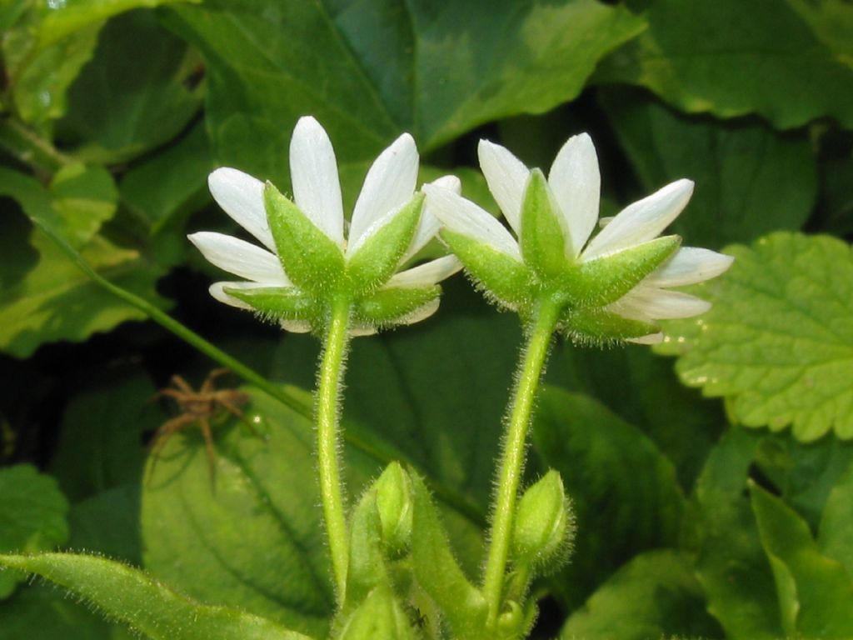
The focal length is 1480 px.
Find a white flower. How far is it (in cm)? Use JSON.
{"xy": [582, 222], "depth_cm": 6.9}
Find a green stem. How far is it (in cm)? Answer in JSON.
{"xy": [516, 453], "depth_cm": 6.7}
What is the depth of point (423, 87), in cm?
10.3
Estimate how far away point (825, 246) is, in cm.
9.3
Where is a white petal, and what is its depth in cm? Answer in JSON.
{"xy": [316, 178], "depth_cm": 7.1}
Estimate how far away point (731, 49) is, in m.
0.10
